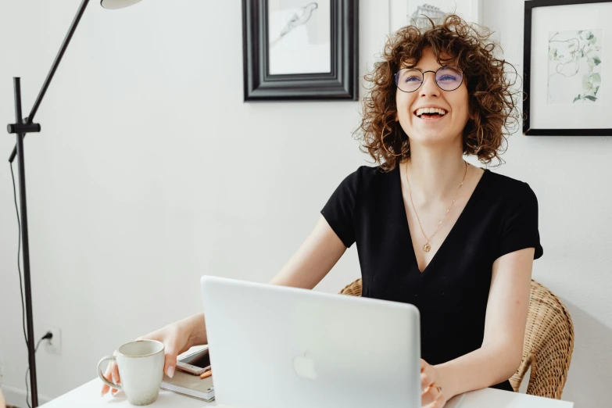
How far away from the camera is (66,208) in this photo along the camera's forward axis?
2521 millimetres

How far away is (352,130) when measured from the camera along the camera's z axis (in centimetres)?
196

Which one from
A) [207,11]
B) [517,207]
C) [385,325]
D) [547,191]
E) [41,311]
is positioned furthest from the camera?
[41,311]

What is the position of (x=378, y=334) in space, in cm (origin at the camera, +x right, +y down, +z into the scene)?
(9, 17, 83)

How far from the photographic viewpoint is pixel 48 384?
2.65 m

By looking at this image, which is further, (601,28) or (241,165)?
(241,165)

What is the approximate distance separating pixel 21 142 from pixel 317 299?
1315mm

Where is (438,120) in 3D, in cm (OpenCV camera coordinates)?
(30, -18, 145)

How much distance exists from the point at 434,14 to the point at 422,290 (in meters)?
0.79

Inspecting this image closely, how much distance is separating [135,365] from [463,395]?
0.55 metres

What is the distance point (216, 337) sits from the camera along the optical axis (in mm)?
967

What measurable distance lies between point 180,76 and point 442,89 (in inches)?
41.6

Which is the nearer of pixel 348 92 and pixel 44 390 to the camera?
pixel 348 92

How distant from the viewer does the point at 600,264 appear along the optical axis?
1.69 metres

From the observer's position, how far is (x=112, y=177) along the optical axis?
2.40 metres

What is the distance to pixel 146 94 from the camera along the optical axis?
2.28 metres

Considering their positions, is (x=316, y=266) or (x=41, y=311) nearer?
(x=316, y=266)

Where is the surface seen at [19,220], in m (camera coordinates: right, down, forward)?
(-1.12, 0.07, 2.56)

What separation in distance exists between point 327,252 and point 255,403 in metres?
0.68

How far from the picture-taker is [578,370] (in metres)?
1.75

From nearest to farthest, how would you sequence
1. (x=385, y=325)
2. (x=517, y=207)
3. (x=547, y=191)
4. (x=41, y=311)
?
(x=385, y=325) → (x=517, y=207) → (x=547, y=191) → (x=41, y=311)

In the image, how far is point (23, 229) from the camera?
71.9 inches

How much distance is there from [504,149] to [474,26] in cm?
34
